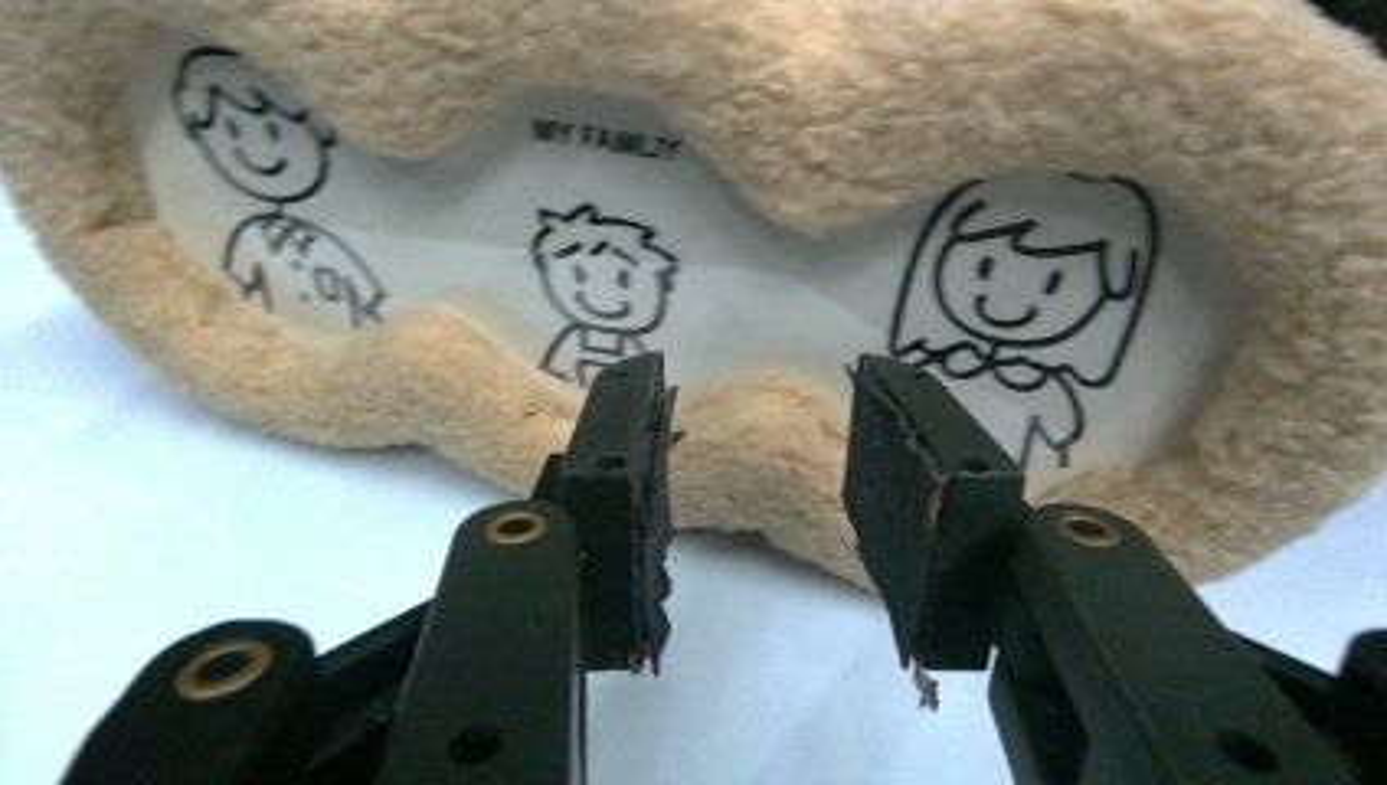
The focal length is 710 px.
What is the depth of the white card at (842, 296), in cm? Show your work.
Physical size ≈ 23.8 cm
Edges: (151, 184), (1226, 359)
Size in the image = √((1226 - 151)² + (359 - 184)²) = 1089 px
Distance from the camera = focal length · physical size / size in the image = 710 · 23.8 / 1089 = 15.5 cm
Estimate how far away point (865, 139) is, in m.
0.109
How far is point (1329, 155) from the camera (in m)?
0.094
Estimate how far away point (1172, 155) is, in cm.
9.9
